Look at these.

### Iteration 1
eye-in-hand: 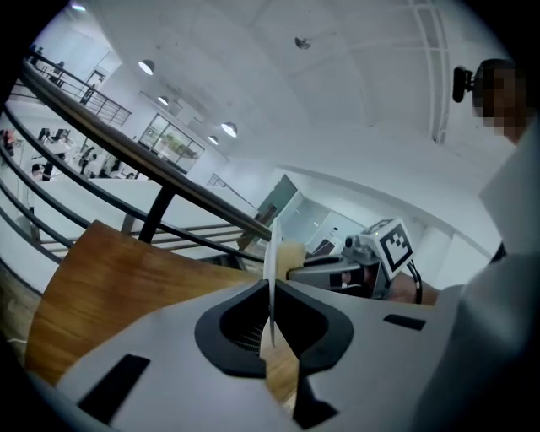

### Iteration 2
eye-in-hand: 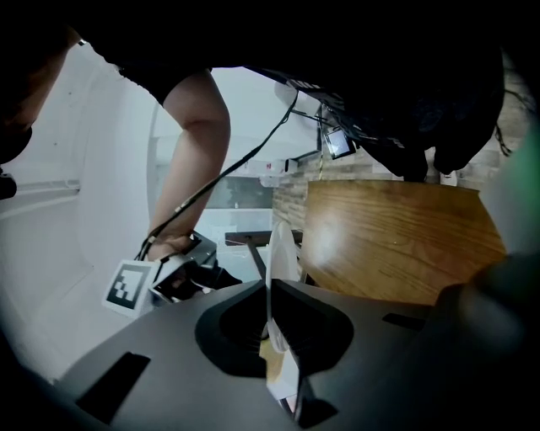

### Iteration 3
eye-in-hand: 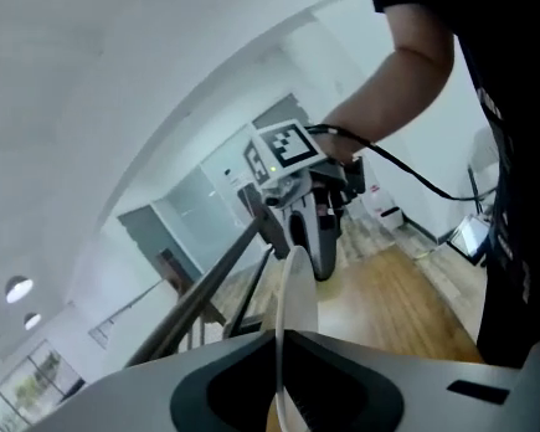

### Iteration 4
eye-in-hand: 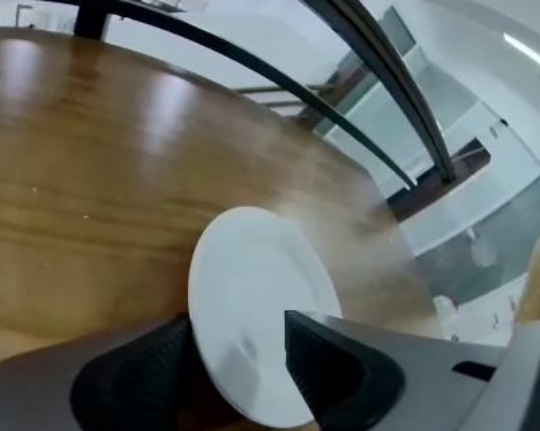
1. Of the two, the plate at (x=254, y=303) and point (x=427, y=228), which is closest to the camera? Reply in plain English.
Comparing the plate at (x=254, y=303) and point (x=427, y=228), the smaller distance from the camera belongs to the plate at (x=254, y=303).
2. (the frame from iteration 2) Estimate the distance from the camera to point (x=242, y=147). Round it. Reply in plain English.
Point (x=242, y=147) appears at a camera distance of 173 centimetres.
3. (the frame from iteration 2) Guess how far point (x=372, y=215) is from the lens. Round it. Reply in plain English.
In camera coordinates, point (x=372, y=215) has a depth of 41 centimetres.
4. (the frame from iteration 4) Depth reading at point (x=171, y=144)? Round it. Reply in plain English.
The distance from the camera to point (x=171, y=144) is 18 centimetres.
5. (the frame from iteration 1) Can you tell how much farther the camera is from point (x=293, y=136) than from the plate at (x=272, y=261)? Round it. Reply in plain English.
From the camera, point (x=293, y=136) is more distant than the plate at (x=272, y=261) by 298 centimetres.
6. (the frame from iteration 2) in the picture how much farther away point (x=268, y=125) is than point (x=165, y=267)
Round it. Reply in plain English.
Depth-wise, point (x=268, y=125) exceeds point (x=165, y=267) by 120 centimetres.
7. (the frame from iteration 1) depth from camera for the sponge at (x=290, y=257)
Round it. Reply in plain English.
The distance from the camera to the sponge at (x=290, y=257) is 18 centimetres.
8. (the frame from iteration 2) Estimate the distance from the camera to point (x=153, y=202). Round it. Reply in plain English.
The distance between the lens and point (x=153, y=202) is 125 centimetres.
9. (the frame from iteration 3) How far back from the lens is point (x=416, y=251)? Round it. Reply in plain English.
From the look of it, point (x=416, y=251) is 130 centimetres from the camera.
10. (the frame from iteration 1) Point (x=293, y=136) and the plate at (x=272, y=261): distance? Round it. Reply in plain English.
A string stretched from point (x=293, y=136) to the plate at (x=272, y=261) would measure 377 centimetres.
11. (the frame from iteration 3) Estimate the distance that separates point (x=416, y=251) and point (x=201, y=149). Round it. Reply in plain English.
The actual distance between point (x=416, y=251) and point (x=201, y=149) is close to 372 centimetres.
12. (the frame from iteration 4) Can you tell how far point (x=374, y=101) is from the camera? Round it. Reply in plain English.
The range from the camera to point (x=374, y=101) is 342 centimetres.
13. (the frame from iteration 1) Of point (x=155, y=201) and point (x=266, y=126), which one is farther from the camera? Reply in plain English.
Between point (x=155, y=201) and point (x=266, y=126), the one that lies farther from the camera is point (x=266, y=126).
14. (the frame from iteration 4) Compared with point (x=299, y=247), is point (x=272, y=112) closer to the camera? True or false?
false
